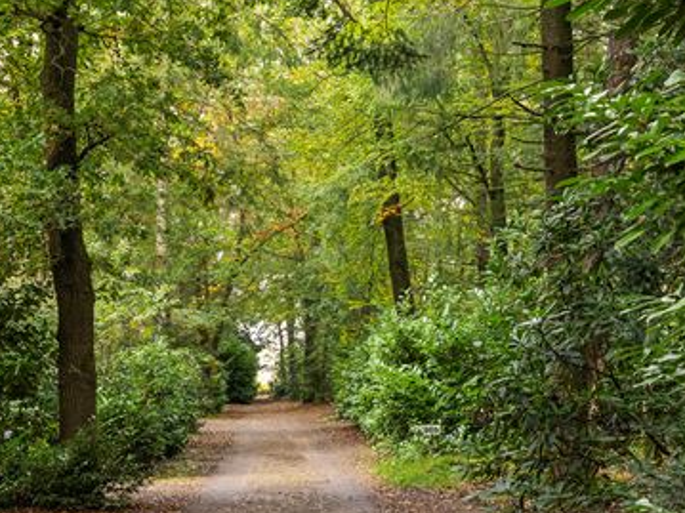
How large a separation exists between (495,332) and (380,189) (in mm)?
12073

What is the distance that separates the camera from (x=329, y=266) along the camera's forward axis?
27.3 meters

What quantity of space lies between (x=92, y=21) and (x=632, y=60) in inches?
260

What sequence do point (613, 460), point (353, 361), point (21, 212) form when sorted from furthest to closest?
point (353, 361) > point (21, 212) > point (613, 460)

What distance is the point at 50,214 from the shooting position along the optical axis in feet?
35.2

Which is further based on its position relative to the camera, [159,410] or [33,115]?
[159,410]

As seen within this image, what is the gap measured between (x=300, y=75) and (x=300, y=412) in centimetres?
1505

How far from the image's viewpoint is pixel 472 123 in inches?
718

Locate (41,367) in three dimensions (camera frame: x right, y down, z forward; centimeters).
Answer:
(-393, 144, 1222)

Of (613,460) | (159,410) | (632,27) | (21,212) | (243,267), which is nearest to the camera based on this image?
(632,27)

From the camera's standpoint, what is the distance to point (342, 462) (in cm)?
1789

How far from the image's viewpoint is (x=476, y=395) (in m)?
7.72

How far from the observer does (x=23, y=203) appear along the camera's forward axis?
1062 centimetres

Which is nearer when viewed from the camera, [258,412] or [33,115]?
[33,115]

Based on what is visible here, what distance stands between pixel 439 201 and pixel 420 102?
8.73 meters

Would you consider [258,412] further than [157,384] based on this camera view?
Yes

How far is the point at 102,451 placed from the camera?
441 inches

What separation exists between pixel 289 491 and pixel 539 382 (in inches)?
291

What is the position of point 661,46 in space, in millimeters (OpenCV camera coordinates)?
(2153, -1416, 6865)

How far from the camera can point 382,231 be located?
25557 millimetres

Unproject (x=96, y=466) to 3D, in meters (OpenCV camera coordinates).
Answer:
(-2.94, 2.50, 11.16)

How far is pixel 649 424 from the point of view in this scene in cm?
663

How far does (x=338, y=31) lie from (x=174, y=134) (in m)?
2.41
